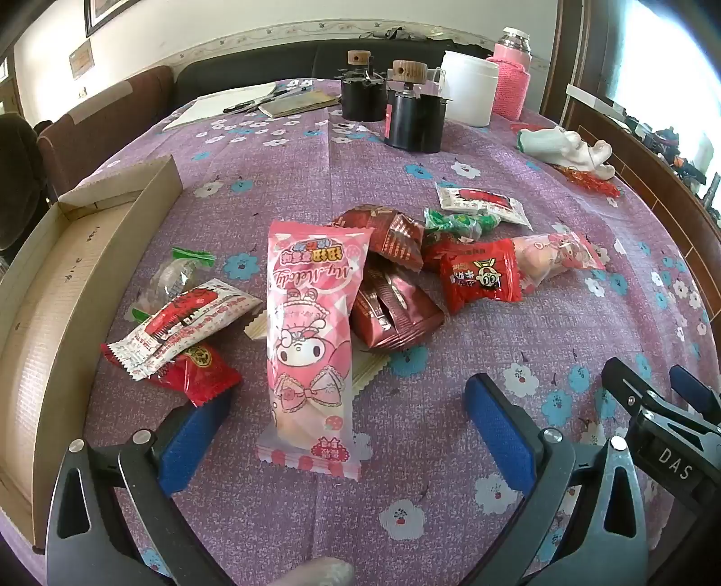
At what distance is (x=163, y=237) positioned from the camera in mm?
170

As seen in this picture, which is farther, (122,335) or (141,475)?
(122,335)

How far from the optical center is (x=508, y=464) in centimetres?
6.5

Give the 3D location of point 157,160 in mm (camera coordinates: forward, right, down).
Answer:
(176, -161, -116)

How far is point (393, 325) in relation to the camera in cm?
10.5

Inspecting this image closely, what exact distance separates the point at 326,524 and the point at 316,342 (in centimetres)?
7.0

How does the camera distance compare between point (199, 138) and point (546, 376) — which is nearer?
point (546, 376)

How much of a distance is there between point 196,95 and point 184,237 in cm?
151.4

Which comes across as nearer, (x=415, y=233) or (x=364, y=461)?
(x=364, y=461)

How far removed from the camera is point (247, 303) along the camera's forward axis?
127 mm

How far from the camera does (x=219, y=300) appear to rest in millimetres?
119

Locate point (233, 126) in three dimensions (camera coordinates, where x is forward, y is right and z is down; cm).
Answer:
(31.0, -15.6, -23.4)

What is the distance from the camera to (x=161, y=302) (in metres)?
0.126

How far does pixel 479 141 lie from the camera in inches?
9.21

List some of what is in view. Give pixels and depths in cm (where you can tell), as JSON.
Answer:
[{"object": "open cardboard box", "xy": [45, 316]}, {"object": "long pink cartoon packet", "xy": [311, 343], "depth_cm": 8.5}, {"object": "white-and-red packet", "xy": [180, 325], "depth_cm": 10.3}, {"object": "pink-sleeved flask", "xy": [509, 77]}, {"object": "red candy packet", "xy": [480, 277], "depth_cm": 11.7}, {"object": "white jar", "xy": [469, 88], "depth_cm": 26.3}]

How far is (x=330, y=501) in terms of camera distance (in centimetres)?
8.3

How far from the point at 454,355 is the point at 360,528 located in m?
0.085

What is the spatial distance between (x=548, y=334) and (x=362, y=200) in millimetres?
147
